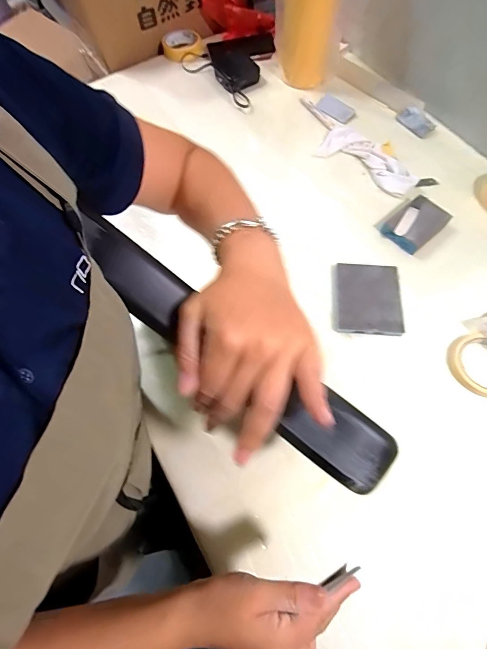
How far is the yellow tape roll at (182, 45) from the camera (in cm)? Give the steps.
Edge pixels: (161, 46), (204, 46)
Physical span ≈ 10.2 cm
Span in the image = 204 - 161 = 43 px
Focal length ≈ 350 px
Depth = focal length × physical span / span in the image = 350 × 10.2 / 43 = 83.0 cm
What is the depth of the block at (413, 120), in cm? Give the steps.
Edge pixels: (402, 110), (431, 133)
Physical span ≈ 7.6 cm
Span in the image = √((431 - 402)² + (133 - 110)²) = 37 px
Depth = focal length × physical span / span in the image = 350 × 7.6 / 37 = 71.9 cm
